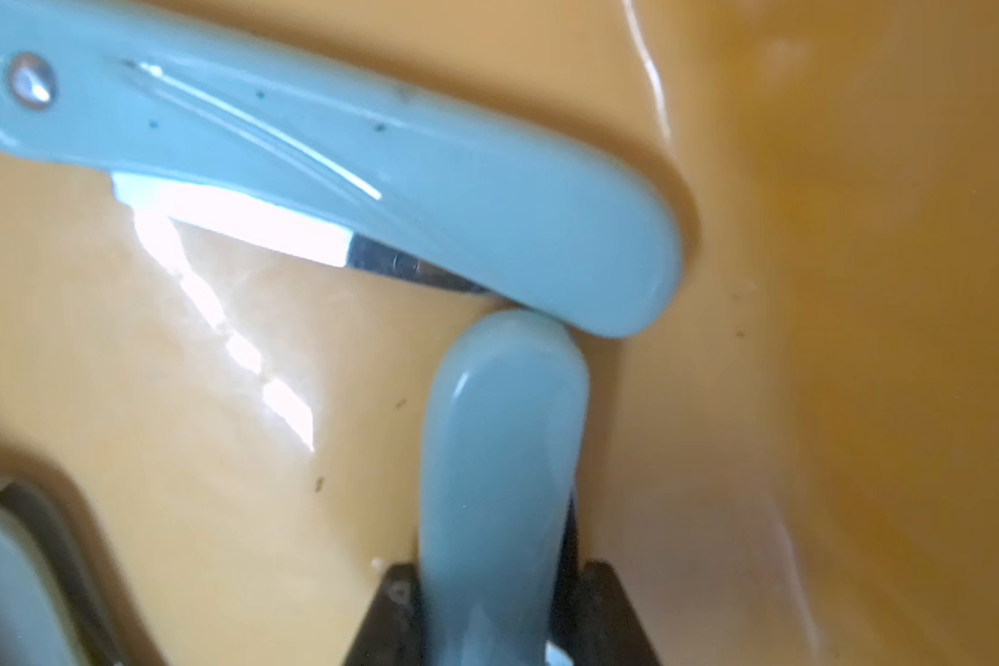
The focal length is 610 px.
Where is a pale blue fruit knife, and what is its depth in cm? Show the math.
Position in the image: (282, 149)
Endpoints: (280, 249), (336, 63)
Size in the image = sqrt((336 - 280)**2 + (249 - 63)**2) = 194 px
Physical size ~ 2.5 cm
Depth = focal length * physical size / size in the image = 610 * 2.5 / 194 = 7.9 cm
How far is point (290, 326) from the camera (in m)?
0.09
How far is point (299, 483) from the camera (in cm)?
9.7
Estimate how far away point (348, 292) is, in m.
0.09
